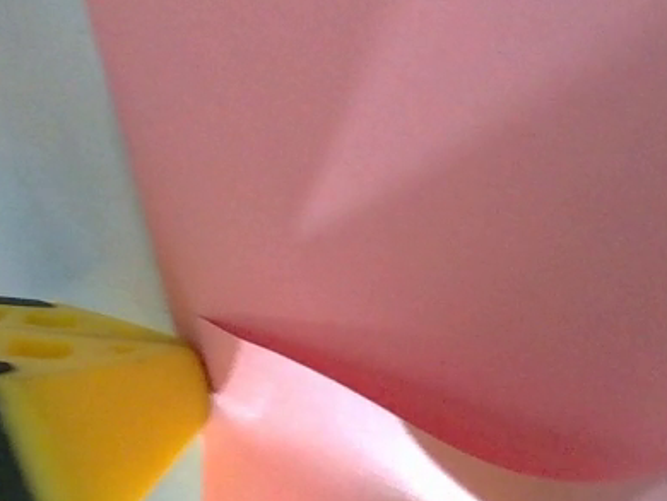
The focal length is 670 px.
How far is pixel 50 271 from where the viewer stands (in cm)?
16.1

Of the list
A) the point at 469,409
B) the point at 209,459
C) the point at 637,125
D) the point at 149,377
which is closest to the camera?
the point at 637,125

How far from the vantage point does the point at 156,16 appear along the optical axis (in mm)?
102

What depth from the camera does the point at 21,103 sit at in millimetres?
142

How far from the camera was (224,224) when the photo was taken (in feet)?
0.350

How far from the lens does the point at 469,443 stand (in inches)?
3.36

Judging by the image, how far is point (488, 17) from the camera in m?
0.067

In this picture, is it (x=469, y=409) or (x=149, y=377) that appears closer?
(x=469, y=409)

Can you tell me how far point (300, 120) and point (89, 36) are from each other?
1.97 inches

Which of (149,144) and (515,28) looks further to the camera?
(149,144)

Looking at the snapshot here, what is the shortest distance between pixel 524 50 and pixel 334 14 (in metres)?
0.024

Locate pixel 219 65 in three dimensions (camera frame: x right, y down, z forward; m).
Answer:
(-0.016, -0.026, 0.096)

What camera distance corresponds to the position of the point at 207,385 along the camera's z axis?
0.411ft

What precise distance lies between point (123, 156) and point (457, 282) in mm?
70

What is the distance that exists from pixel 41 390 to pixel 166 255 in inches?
1.40

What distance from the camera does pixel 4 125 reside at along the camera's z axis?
152 millimetres

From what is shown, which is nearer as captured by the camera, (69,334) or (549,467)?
(549,467)

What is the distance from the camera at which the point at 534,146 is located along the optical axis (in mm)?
68

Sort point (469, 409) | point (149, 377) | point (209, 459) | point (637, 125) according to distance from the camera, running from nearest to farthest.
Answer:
1. point (637, 125)
2. point (469, 409)
3. point (149, 377)
4. point (209, 459)

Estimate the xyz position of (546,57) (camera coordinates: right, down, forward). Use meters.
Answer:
(0.020, -0.018, 0.065)

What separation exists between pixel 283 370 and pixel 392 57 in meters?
0.054

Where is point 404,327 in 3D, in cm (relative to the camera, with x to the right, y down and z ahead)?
(0.9, 1.0, 8.7)

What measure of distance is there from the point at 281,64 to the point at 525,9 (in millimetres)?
34
